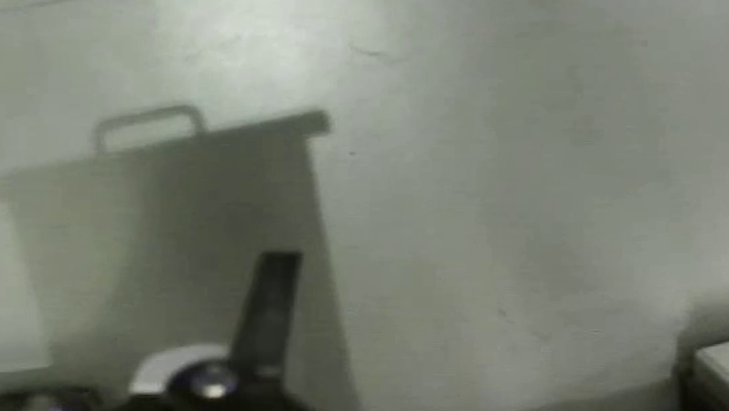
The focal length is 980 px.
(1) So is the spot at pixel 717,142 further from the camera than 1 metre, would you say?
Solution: yes
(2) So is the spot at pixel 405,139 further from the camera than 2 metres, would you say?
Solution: no
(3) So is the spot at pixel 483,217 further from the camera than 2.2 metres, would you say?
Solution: no
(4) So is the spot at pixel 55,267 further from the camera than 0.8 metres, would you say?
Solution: yes
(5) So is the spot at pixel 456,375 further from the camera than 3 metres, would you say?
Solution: no
